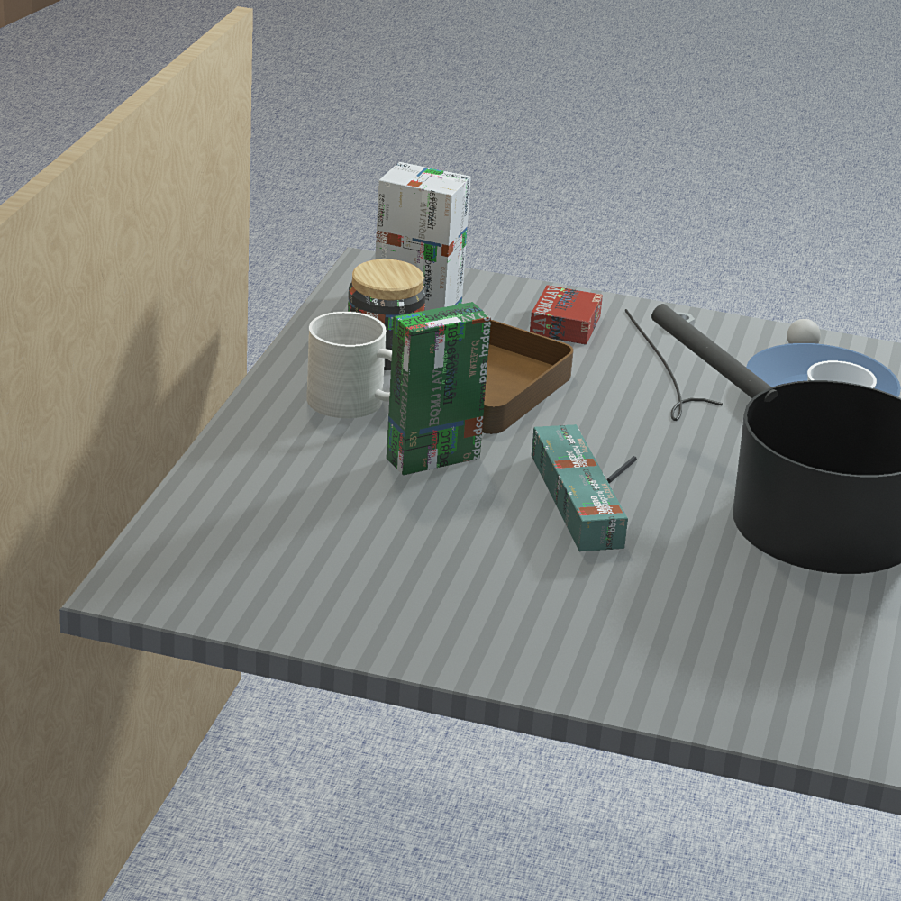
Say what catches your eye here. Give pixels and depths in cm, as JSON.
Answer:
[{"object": "ball", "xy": [804, 332], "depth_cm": 258.9}]

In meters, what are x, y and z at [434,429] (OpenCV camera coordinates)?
(-0.017, -0.022, 2.295)

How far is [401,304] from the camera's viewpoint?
2.465 m

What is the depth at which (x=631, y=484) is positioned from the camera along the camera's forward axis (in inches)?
91.27

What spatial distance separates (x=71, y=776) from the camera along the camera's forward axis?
2571mm

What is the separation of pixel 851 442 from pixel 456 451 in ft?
1.382

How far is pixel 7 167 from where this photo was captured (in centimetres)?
476.8

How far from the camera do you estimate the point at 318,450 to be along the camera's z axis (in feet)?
7.674

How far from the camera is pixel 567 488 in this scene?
2.230 metres

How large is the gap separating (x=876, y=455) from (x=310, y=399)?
2.026ft

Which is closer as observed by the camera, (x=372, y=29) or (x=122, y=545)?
(x=122, y=545)

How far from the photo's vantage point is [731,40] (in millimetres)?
5794

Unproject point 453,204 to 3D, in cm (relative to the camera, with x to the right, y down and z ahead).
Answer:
(0.4, -28.6, 254.8)

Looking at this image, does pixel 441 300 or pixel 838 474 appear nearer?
pixel 838 474

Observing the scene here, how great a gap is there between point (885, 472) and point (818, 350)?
0.962 feet

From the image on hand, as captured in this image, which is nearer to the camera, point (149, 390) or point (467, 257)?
point (149, 390)

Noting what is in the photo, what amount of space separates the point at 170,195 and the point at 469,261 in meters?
1.995

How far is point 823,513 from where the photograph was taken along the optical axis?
2.156 metres
